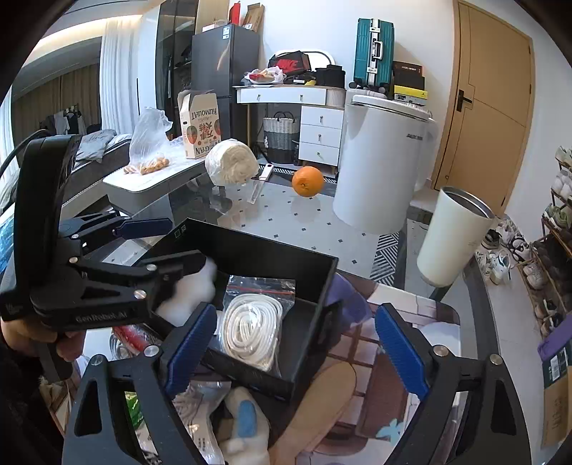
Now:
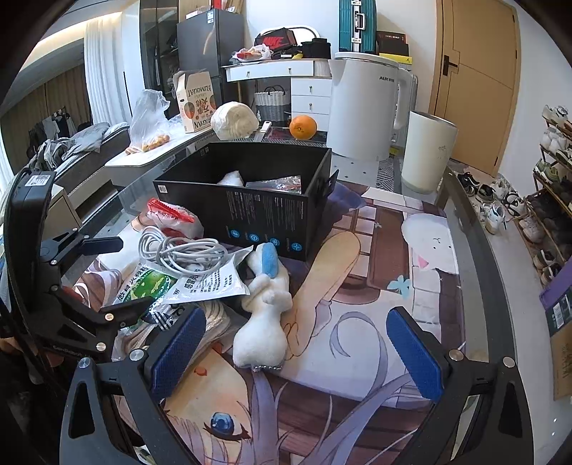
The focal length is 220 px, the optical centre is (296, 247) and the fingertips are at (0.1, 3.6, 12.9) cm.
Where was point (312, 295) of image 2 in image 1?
[293, 445]
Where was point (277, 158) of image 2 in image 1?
[270, 253]
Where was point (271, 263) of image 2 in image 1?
[248, 426]
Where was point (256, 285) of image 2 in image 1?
[232, 450]
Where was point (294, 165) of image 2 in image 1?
[289, 266]
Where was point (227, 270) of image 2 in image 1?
[200, 429]
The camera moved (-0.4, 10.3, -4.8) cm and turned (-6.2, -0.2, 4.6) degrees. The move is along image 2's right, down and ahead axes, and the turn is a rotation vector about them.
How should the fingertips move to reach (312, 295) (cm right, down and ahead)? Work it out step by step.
Match in image 1: (293, 445)
Lens distortion: too large to triangulate
Estimated depth ≈ 18.8 cm
Right of the camera = (x - centre x) × depth / focal length = (312 - 296) × 18.8 / 220 = 1.4 cm
Down from the camera = (y - centre y) × depth / focal length = (295 - 247) × 18.8 / 220 = 4.1 cm
From the fingertips = (right, down, depth) - fingertips = (1.4, 4.1, 18.8) - (0.1, 3.6, 12.9) = (1.3, 0.5, 5.9) cm
Between the fingers? no
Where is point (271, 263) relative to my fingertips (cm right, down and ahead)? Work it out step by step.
Match in image 1: (248, 426)
Lens distortion: too large to triangulate
Estimated depth ≈ 17.8 cm
Right of the camera = (x - centre x) × depth / focal length = (271 - 296) × 17.8 / 220 = -2.0 cm
Down from the camera = (y - centre y) × depth / focal length = (263 - 247) × 17.8 / 220 = 1.3 cm
From the fingertips = (right, down, depth) - fingertips = (-2.0, 1.3, 17.8) - (0.1, 3.6, 12.9) = (-2.1, -2.3, 4.9) cm
Between the fingers? no
